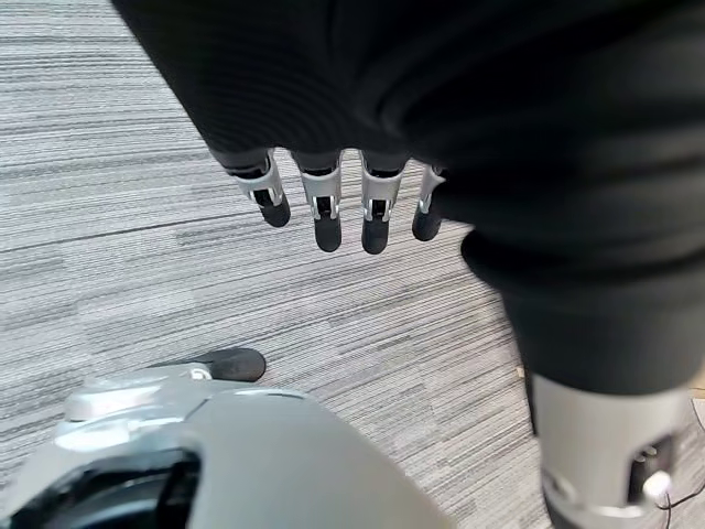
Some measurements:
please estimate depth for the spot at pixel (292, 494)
0.114 m
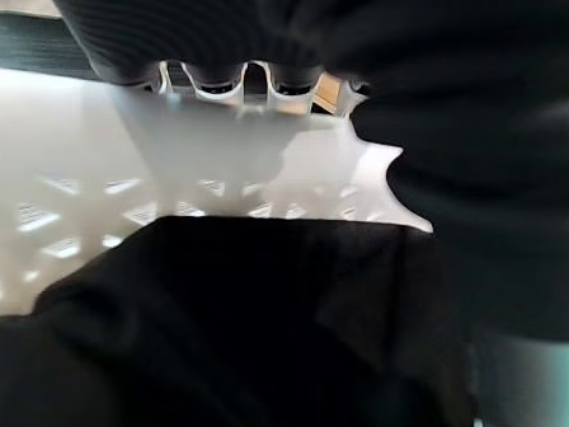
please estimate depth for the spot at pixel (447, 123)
0.056 m
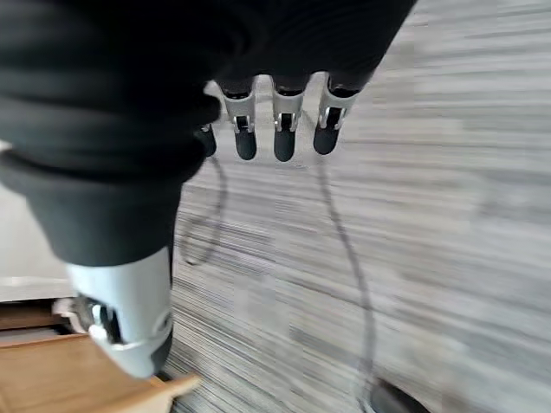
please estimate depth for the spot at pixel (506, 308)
0.479 m
